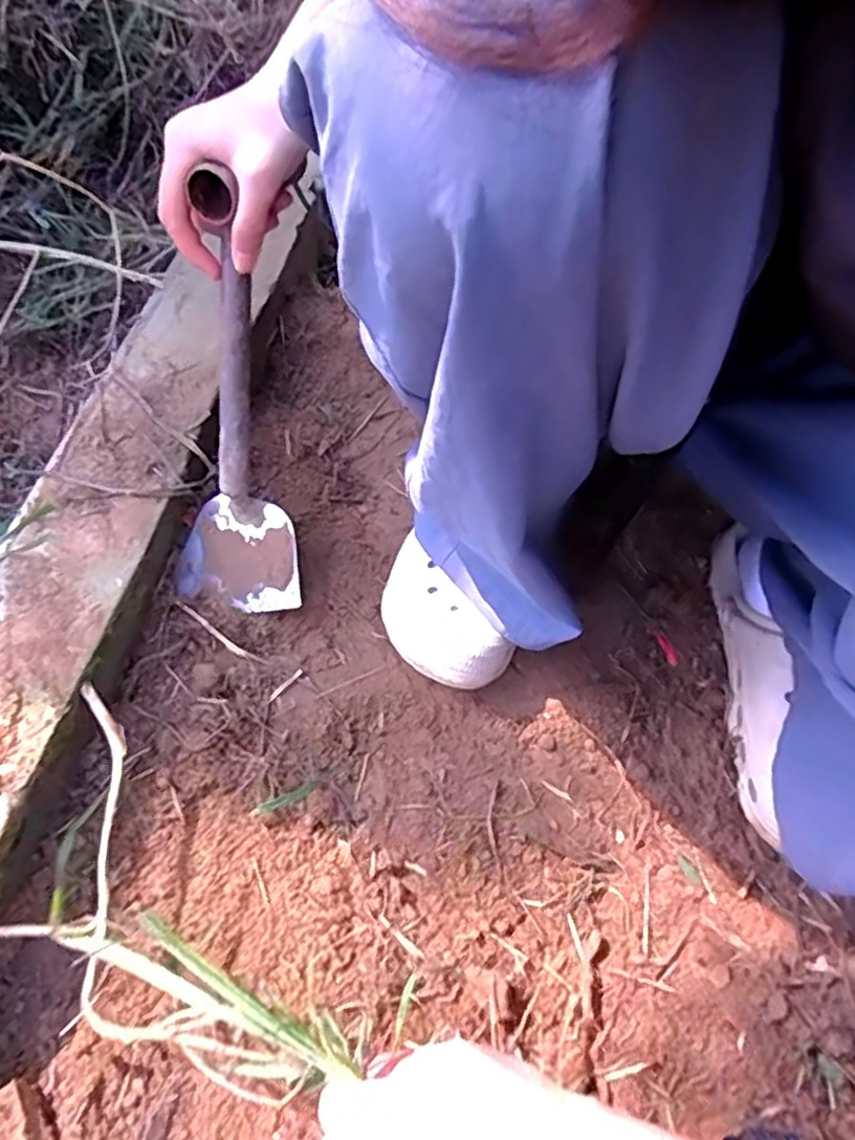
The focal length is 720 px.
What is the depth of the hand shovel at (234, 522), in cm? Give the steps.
Edge pixels: (202, 163), (245, 614)
Actual size ≈ 29.2 cm
Size in the image = √((245 - 202)² + (614 - 163)²) = 453 px
Distance = focal length · actual size / size in the image = 720 · 29.2 / 453 = 46.4 cm
